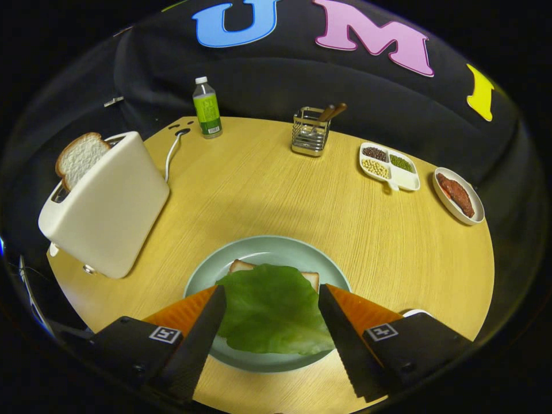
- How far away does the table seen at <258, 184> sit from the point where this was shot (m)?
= 0.355
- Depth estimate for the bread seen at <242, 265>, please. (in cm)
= 22.0
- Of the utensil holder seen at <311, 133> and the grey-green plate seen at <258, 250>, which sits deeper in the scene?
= utensil holder
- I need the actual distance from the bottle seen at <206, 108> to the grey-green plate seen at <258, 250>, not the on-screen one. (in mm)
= 427
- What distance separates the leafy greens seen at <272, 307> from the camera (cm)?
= 15.8
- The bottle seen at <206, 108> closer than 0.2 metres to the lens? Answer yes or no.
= No
